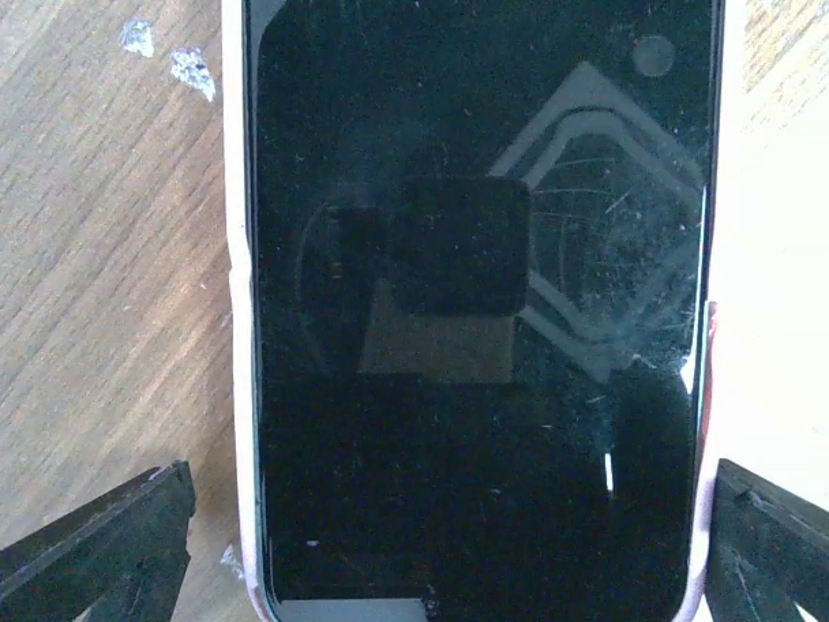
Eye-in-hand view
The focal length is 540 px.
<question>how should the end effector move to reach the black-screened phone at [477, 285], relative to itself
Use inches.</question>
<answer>right 0.2, up 1.5 and forward 0.3</answer>
